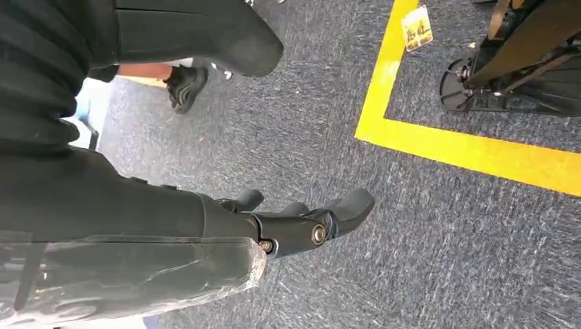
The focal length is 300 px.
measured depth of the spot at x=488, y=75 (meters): 0.419
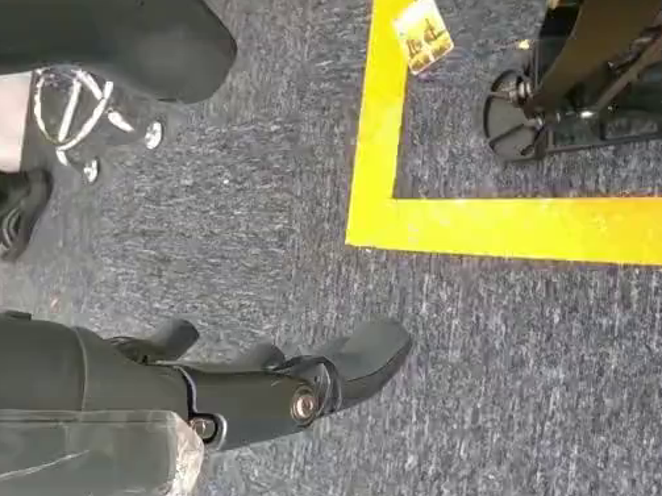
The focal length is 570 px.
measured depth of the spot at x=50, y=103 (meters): 1.317
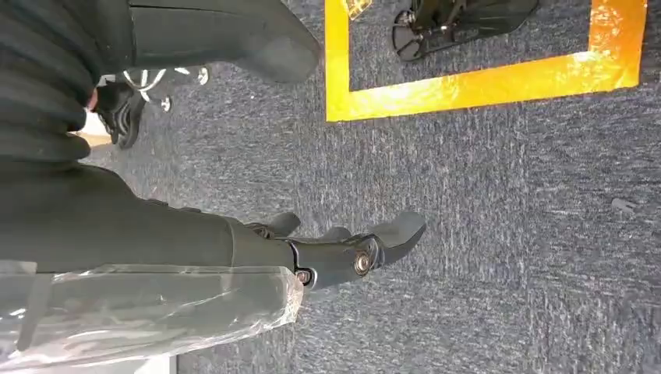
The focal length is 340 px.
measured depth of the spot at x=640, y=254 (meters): 0.476
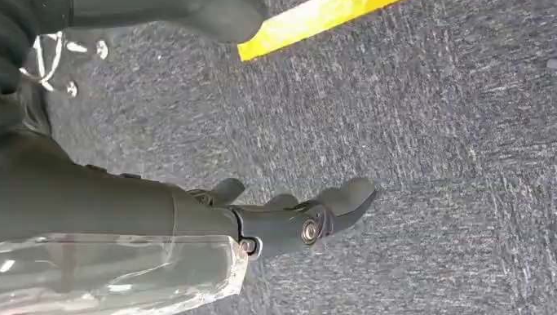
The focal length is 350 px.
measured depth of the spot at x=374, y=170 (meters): 0.677
